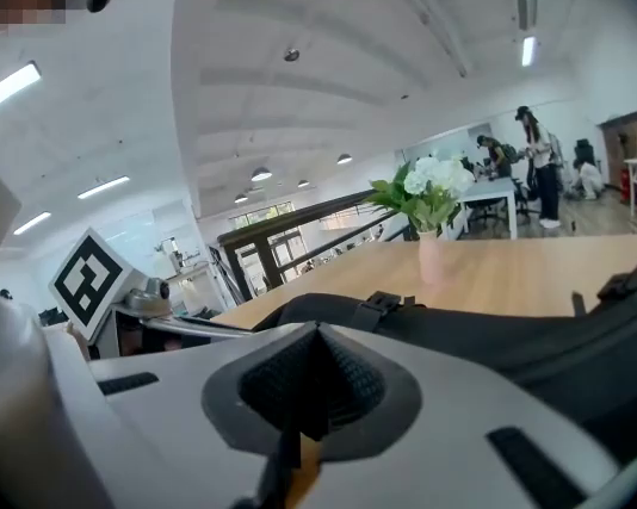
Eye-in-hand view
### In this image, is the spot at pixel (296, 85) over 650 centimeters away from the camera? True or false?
false

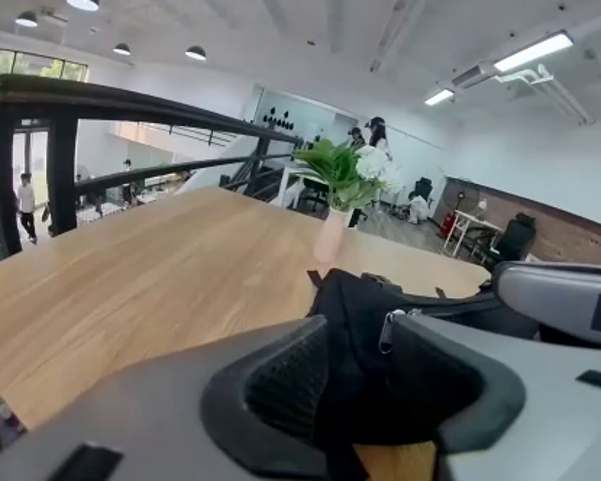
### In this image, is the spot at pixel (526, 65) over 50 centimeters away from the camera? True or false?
true

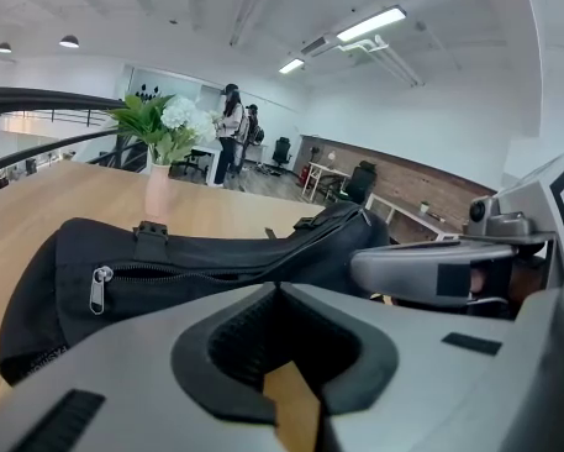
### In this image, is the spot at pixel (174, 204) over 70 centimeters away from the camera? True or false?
false

